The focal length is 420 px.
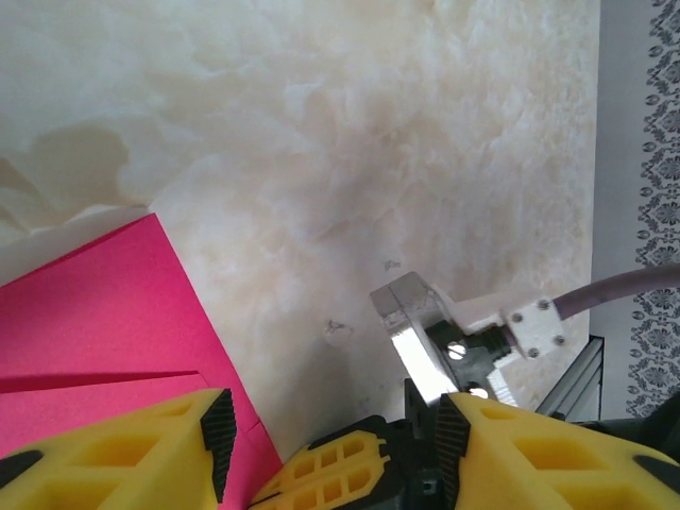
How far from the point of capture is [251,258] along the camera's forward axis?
16.9 centimetres

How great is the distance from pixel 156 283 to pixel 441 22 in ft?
0.75

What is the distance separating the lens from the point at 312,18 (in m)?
0.18

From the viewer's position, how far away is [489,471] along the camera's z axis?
0.07 m

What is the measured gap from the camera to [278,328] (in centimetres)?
18.2

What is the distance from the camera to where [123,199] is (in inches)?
5.22

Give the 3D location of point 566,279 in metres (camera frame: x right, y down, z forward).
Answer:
(0.273, 0.025, 0.484)

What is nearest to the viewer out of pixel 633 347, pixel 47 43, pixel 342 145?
pixel 47 43

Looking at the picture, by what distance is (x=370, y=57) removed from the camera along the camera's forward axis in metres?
0.21

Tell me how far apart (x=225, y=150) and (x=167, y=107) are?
0.083 feet

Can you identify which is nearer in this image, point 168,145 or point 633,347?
point 168,145

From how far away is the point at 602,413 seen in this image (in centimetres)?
66.0

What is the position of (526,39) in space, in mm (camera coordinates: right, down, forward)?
(163, -184, 349)

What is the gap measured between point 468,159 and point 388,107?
94 millimetres

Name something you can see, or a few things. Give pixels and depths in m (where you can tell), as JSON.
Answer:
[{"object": "grey cable", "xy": [627, 288]}, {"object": "shiny metal bracket", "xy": [414, 320], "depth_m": 0.143}, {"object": "pink paper", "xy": [97, 320], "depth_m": 0.129}]

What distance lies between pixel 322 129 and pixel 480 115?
16.1cm

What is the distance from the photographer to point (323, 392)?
0.676ft

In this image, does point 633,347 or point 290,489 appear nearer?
point 290,489
